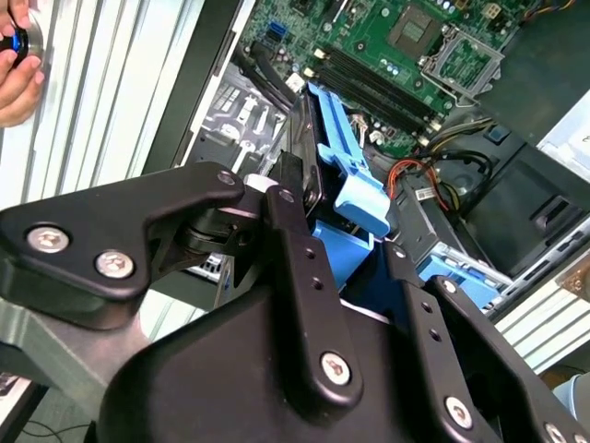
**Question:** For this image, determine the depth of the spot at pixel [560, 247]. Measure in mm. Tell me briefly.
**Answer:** Roughly 316 millimetres.

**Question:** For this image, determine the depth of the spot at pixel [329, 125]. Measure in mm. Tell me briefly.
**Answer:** Roughly 181 millimetres.

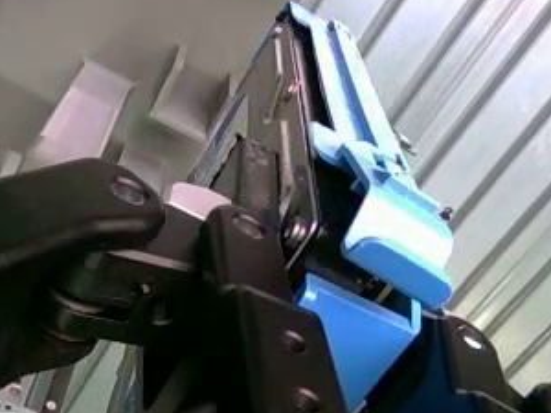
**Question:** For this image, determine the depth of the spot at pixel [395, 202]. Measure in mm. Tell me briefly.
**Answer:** Roughly 133 millimetres.

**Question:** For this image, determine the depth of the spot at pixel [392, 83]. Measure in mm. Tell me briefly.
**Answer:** Roughly 444 millimetres.

